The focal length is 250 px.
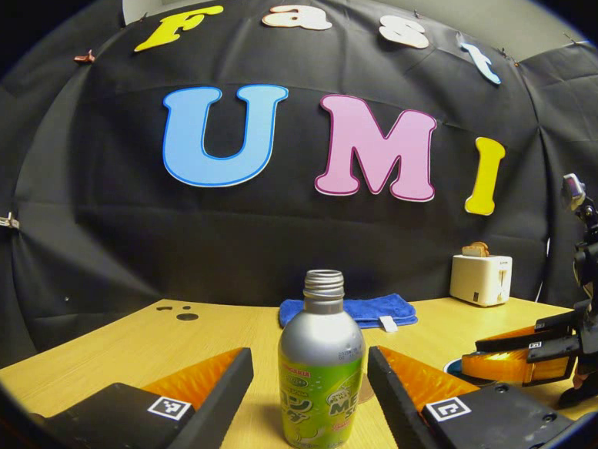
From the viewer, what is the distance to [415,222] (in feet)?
2.089

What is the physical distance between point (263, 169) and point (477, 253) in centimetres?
68.9

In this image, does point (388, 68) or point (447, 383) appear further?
point (388, 68)

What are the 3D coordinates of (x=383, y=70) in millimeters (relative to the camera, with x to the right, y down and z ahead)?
(238, -529, 575)

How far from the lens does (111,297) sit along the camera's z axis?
0.539 meters

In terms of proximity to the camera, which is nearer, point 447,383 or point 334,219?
point 447,383

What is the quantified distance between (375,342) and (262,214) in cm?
39.8

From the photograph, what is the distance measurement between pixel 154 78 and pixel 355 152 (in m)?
0.652

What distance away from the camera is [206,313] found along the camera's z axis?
0.526 m

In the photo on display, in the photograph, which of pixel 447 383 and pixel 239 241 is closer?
pixel 447 383

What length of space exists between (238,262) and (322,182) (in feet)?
0.980

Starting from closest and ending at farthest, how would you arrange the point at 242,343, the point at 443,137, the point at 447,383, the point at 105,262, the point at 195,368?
the point at 447,383
the point at 195,368
the point at 242,343
the point at 105,262
the point at 443,137

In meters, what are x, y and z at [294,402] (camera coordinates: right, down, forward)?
(-0.006, 0.133, 0.126)

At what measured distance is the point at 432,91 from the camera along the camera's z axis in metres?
0.599

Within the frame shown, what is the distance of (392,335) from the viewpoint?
41.5 centimetres

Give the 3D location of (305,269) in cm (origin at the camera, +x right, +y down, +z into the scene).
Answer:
(1.6, 12.4, 60.6)

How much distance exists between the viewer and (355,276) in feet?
2.057

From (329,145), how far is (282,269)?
36.5 centimetres

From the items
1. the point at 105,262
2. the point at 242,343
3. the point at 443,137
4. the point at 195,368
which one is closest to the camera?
the point at 195,368

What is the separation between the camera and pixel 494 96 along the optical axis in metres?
0.614

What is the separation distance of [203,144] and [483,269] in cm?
84.8

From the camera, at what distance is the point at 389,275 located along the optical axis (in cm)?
64.5

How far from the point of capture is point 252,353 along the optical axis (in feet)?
1.130
